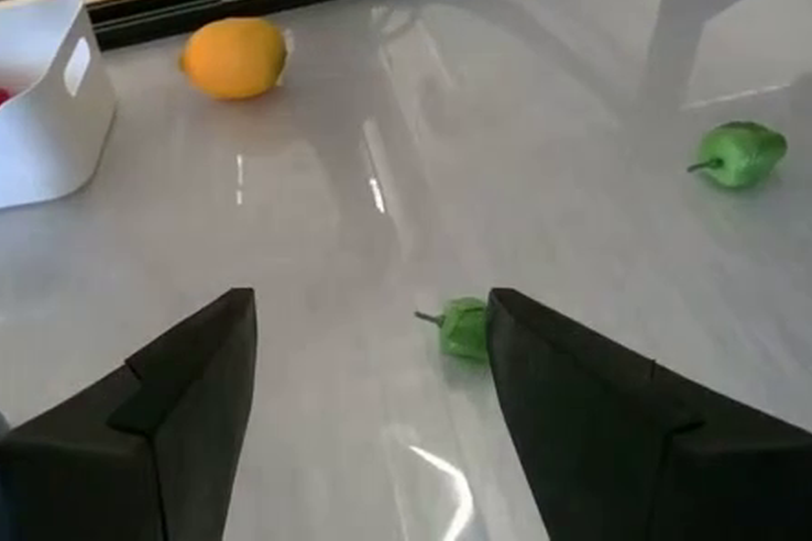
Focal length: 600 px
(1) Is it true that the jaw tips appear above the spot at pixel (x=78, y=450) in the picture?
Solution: Yes.
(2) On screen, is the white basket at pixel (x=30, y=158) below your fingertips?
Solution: No.
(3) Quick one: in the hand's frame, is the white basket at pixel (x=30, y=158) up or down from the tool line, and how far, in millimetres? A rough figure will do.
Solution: 35 mm down.
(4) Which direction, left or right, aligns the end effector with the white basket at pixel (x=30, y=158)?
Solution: Left.
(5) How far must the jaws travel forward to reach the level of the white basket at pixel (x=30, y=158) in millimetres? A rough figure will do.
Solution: 255 mm.
